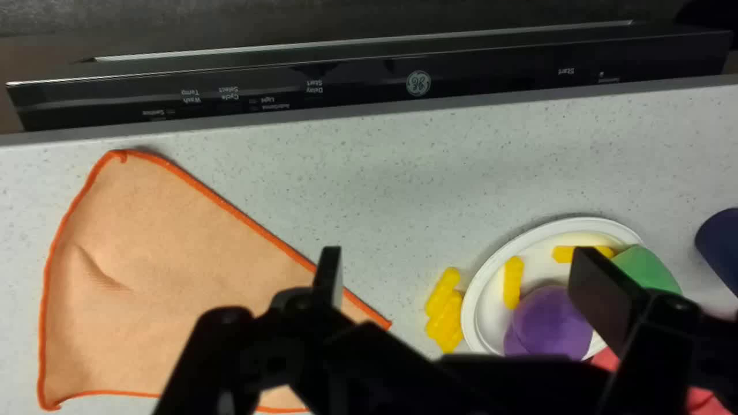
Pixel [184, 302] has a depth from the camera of 36.1 centimetres.
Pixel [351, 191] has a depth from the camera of 32.8 centimetres.
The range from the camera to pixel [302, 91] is 34.7 centimetres.
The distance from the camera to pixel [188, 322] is 37.3 centimetres.
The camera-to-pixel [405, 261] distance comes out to 36.9 centimetres.
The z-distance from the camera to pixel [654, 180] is 35.6 centimetres.
